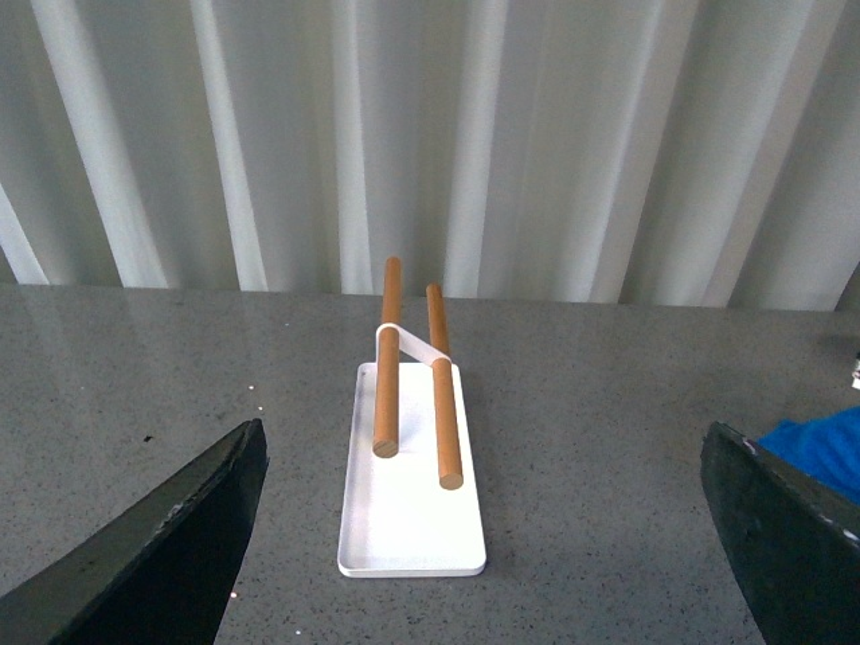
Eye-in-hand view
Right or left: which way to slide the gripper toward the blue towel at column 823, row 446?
right
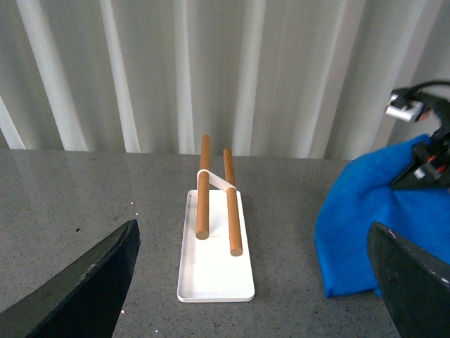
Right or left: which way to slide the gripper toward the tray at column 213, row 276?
left
